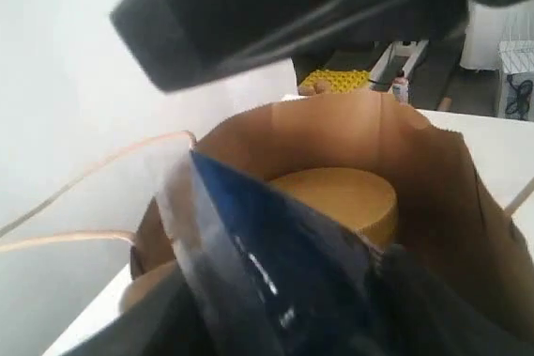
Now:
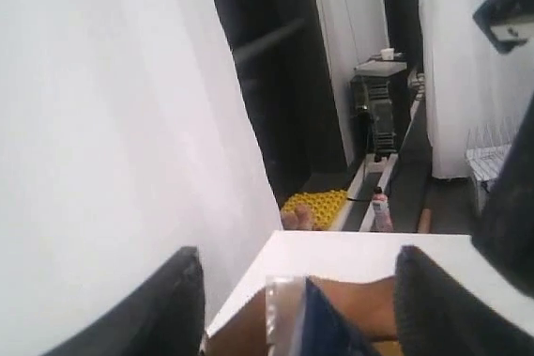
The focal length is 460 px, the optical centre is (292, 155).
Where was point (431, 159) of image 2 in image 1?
[462, 47]
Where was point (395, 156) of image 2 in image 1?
[425, 42]
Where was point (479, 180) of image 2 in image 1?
[505, 73]
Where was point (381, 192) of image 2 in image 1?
[403, 75]
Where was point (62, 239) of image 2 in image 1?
[81, 72]
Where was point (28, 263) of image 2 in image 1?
[50, 89]
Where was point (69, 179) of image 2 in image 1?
[87, 14]
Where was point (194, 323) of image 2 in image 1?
on the gripper
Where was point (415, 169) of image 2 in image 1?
[443, 57]
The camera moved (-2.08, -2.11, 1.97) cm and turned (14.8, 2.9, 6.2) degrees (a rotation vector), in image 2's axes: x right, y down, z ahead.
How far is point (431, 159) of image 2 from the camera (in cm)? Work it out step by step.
Same point in image 1: (462, 47)
Lens distortion: small
With the camera's turn undone = (462, 47) rotated by (-14.8, -2.9, -6.2) degrees = (426, 153)
Shift in y = 153 - 159 = -6 px, too small to triangulate
Depth by eye: about 211.1 cm
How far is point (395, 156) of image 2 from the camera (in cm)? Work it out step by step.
Same point in image 1: (425, 42)
Lens distortion: small
With the camera's turn undone = (425, 42) rotated by (-14.8, -2.9, -6.2) degrees = (390, 152)
Shift in x = 390 - 395 = -5 px, too small to triangulate
Depth by eye: about 219.6 cm
